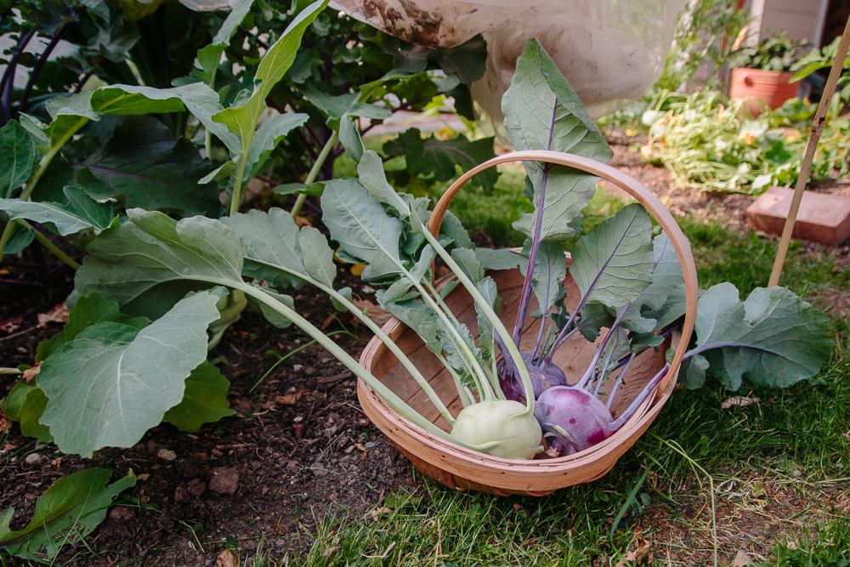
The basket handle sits 628 mm from the camera.
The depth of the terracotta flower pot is 2147 mm.
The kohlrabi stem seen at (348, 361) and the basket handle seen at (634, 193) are 343 mm apart.
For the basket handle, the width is 241 mm.
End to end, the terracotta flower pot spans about 226 mm.
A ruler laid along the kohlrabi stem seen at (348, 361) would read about 348 mm.
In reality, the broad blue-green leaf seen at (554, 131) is 99 mm wide.
